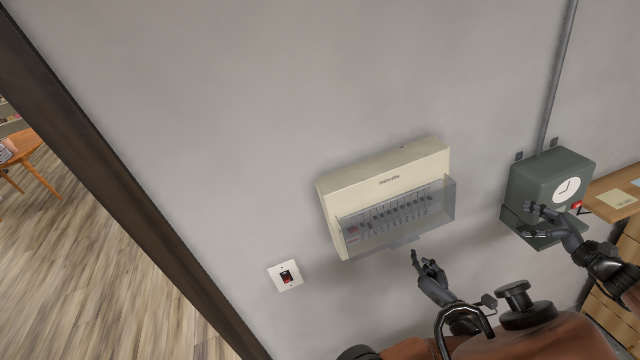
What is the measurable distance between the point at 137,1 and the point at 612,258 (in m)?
0.960

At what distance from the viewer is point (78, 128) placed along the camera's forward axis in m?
0.523

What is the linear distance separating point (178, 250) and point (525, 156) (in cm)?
99.7

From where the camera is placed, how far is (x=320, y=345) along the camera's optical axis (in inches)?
46.17

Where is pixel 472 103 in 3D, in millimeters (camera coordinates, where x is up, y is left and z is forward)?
(188, -374, 753)

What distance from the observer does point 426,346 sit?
491 mm

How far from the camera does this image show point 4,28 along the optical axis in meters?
0.429

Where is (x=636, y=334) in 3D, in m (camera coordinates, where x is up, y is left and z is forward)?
(-0.696, -1.426, 1.384)

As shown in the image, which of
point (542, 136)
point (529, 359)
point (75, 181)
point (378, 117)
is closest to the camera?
point (529, 359)

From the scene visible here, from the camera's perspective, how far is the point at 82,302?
2636mm

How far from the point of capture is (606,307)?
4.875 ft

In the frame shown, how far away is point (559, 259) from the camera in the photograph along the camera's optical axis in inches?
53.88

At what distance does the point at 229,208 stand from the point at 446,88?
0.574 m

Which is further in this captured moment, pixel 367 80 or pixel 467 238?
pixel 467 238

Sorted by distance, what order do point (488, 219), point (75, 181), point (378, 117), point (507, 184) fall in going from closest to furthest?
1. point (378, 117)
2. point (507, 184)
3. point (488, 219)
4. point (75, 181)

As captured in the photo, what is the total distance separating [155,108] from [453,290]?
1226mm

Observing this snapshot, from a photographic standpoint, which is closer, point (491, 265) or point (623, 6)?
point (623, 6)

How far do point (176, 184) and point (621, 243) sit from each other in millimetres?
1724

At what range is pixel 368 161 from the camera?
74.0 centimetres

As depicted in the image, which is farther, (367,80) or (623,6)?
(623,6)

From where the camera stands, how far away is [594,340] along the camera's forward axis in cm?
28.5

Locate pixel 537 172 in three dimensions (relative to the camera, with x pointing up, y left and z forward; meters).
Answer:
(0.021, -0.608, 0.858)

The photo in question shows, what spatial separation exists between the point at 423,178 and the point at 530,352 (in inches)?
19.29
